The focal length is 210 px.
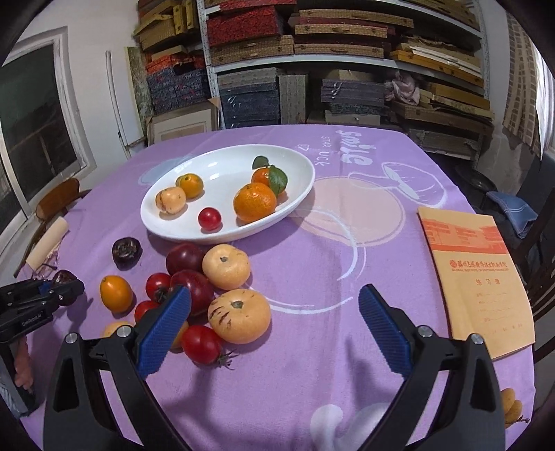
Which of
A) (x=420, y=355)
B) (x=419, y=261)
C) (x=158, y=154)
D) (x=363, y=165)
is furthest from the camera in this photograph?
(x=158, y=154)

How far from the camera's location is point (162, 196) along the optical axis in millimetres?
255

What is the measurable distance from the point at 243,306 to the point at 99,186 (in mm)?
650

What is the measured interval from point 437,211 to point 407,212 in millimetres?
48

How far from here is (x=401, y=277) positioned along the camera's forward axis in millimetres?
178

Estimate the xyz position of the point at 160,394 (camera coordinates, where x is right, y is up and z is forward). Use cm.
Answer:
(-9.1, -13.3, 11.2)

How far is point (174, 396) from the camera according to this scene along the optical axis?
4.44 inches

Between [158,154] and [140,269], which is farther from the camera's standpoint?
[158,154]

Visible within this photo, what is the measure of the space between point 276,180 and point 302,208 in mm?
52

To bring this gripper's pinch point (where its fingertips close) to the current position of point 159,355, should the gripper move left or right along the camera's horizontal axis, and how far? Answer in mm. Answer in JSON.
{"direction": "left", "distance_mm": 50}

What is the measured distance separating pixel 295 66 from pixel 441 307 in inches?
58.42

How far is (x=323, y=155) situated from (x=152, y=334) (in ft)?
1.375

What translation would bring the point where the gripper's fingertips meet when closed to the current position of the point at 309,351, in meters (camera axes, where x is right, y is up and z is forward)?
(0.026, -0.056, 0.011)

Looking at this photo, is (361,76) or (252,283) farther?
(361,76)

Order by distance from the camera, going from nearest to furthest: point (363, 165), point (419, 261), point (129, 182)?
point (419, 261) < point (363, 165) < point (129, 182)

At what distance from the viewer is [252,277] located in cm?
20.0

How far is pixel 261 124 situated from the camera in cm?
130.0

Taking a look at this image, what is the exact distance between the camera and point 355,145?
443mm

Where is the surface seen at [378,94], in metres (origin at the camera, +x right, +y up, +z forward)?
(0.630, 0.814, 0.989)

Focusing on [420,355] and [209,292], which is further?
[209,292]

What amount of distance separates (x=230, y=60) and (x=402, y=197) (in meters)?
1.313

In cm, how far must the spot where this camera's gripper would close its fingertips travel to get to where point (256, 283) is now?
7.0

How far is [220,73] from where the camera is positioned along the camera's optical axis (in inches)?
43.49

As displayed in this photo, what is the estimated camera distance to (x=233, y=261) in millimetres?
181

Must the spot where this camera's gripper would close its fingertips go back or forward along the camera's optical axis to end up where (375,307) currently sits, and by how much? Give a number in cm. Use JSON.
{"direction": "back", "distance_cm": 4.1}

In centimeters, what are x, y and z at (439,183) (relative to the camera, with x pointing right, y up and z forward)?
(30.6, 8.4, 30.1)

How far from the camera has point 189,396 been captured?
114 millimetres
